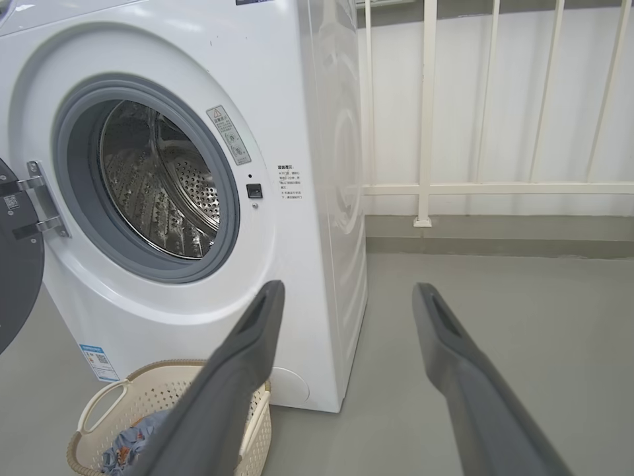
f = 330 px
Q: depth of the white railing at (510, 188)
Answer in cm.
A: About 113.6 cm.
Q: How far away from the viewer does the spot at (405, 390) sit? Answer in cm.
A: About 66.0 cm.
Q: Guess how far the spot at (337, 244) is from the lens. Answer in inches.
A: About 21.6 in.
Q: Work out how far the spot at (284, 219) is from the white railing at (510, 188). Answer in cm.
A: About 101.4 cm.
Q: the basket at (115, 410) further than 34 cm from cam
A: Yes.
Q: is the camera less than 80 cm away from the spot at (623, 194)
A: No.
